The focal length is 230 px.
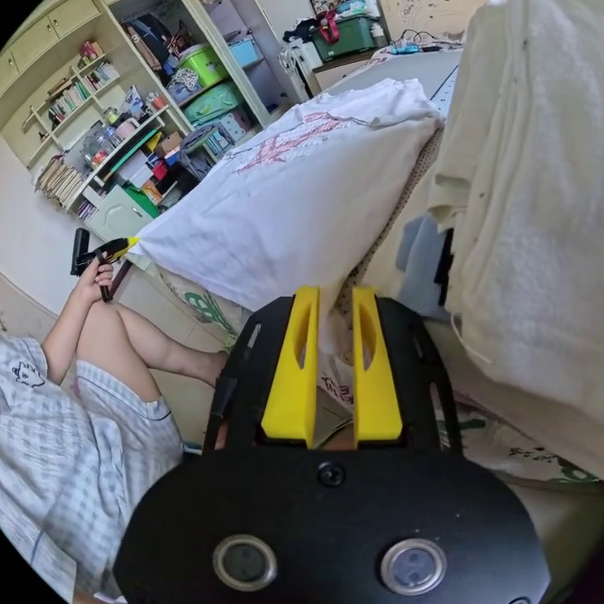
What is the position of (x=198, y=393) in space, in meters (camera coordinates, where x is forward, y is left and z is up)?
(1.434, 0.708, -0.603)

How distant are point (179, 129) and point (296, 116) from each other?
276.2 cm

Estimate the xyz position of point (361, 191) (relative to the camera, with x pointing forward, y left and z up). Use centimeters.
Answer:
(36.9, -10.0, 19.3)

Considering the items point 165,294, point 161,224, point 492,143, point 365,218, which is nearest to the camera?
point 492,143

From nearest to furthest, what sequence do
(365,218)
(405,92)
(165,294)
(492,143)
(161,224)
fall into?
(492,143) → (365,218) → (405,92) → (161,224) → (165,294)

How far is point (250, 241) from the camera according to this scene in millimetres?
460

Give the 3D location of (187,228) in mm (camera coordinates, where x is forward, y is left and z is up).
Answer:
(649, 351, 216)

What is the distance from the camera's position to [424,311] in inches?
7.24

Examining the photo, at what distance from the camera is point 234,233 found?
503mm

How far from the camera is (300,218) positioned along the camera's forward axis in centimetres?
40.8

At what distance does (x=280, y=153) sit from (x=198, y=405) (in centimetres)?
147.5

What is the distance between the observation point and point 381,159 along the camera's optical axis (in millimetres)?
394

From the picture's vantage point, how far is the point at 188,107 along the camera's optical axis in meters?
2.416

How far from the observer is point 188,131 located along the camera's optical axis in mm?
2482

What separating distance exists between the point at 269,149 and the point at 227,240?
0.427 metres

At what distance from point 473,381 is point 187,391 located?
173.3 centimetres

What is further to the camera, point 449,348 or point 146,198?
point 146,198

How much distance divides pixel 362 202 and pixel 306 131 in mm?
509

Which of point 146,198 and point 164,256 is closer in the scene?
point 164,256

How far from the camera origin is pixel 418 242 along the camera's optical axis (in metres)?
0.200

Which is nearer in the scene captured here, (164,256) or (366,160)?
(366,160)

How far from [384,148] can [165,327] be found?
2.153 meters

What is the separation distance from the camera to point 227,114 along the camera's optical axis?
9.272 feet
